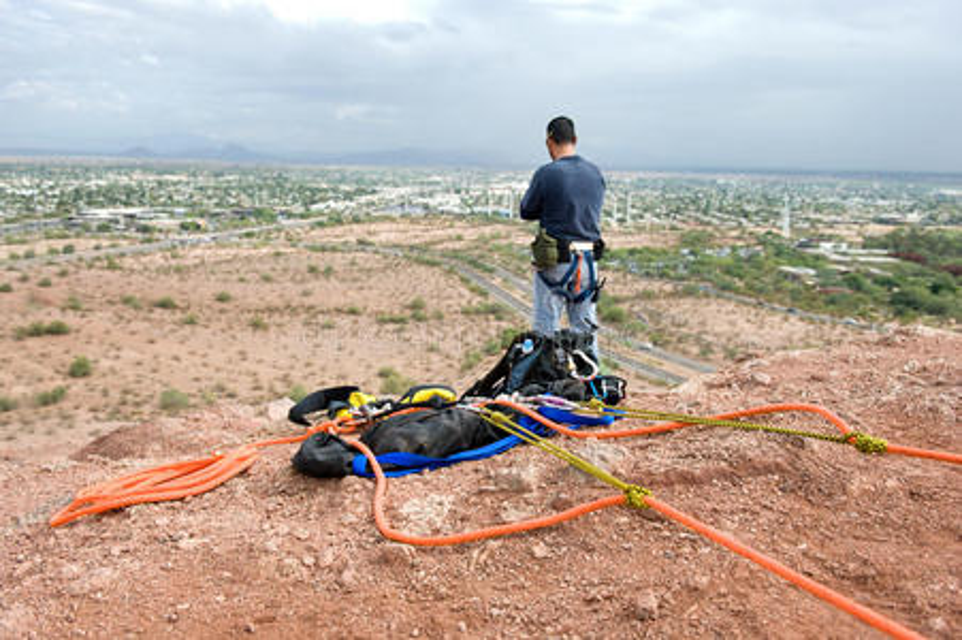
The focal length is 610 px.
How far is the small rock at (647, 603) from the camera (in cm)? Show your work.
Endpoints: (646, 590), (646, 620)
Real size: about 11.0 cm
Apparent size = 620 - 590 = 30 px
Depth = focal length * real size / apparent size = 610 * 11.0 / 30 = 223.7 cm
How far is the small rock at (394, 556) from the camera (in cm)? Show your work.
Endpoints: (378, 555), (415, 558)
Real size: about 16.3 cm
Apparent size = sqrt((415 - 378)^2 + (558 - 555)^2) = 37 px
Depth = focal length * real size / apparent size = 610 * 16.3 / 37 = 268.7 cm
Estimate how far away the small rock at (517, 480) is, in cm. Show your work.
Endpoints: (495, 480), (538, 479)
Real size: about 22.2 cm
Apparent size = sqrt((538 - 495)^2 + (480 - 479)^2) = 43 px
Depth = focal length * real size / apparent size = 610 * 22.2 / 43 = 314.9 cm
